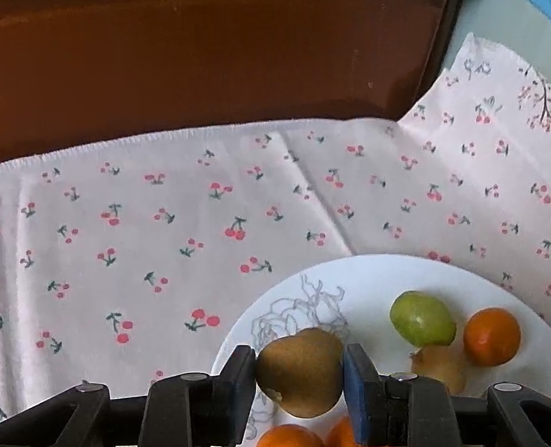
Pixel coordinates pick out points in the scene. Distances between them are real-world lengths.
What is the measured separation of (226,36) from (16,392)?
25.1cm

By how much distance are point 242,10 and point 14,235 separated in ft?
0.667

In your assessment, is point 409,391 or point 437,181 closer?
point 409,391

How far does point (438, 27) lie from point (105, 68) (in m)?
0.260

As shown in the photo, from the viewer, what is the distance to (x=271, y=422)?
7.76 inches

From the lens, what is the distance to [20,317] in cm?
22.3

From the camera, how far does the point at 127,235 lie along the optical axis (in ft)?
0.893

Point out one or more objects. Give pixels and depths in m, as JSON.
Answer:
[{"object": "plate", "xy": [545, 375], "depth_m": 0.223}]

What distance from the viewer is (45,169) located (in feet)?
0.983

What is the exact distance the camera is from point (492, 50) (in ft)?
1.076

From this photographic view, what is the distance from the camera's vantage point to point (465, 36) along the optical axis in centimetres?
36.0

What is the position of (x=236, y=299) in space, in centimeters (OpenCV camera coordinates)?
(-2.1, 4.1, 25.4)

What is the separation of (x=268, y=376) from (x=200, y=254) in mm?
139

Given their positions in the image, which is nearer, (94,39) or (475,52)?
(94,39)

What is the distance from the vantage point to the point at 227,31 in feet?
0.996

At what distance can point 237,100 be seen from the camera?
349mm

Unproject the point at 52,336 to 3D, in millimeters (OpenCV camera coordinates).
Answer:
(-114, 56, 219)

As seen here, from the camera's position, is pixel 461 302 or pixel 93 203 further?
pixel 93 203
